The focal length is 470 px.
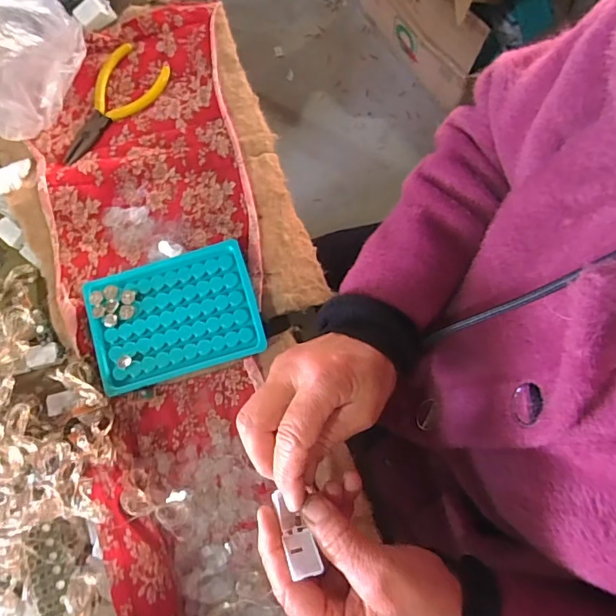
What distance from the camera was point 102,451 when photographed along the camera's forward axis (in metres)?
0.351

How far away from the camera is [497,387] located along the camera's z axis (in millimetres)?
337

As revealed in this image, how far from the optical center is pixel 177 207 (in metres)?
0.419

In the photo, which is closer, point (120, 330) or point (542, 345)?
point (542, 345)

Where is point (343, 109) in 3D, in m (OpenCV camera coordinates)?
(0.089, -0.504, 1.192)

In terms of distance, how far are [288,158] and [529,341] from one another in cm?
94.7

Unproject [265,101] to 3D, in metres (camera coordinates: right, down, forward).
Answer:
(-0.109, -0.527, 1.196)

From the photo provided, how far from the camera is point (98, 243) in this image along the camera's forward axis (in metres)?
0.412

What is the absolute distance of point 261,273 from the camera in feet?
1.314

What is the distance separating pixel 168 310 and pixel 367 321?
165mm

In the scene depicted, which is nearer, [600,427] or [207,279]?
[600,427]

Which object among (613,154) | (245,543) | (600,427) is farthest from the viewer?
(245,543)

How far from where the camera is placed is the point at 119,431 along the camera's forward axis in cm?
37.4

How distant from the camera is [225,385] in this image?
39.0 centimetres

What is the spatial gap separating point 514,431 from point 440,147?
22.7cm

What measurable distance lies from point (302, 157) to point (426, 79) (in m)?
0.349

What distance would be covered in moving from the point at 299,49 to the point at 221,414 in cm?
113.9

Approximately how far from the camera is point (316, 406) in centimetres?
28.5

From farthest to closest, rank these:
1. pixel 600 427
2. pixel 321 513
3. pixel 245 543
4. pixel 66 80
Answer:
pixel 66 80
pixel 245 543
pixel 321 513
pixel 600 427

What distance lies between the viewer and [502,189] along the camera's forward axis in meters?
0.358

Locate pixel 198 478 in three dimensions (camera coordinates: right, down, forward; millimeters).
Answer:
(-88, 136, 375)

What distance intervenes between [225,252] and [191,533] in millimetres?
222

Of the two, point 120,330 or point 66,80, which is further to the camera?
point 66,80
